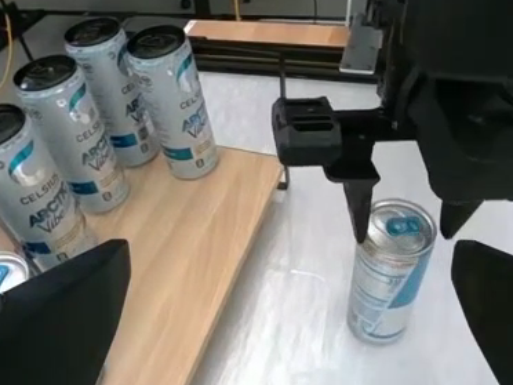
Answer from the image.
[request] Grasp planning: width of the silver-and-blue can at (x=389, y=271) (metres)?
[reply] 0.048 m wide.
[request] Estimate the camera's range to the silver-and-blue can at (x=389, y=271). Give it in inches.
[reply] It's 12.0 in away.
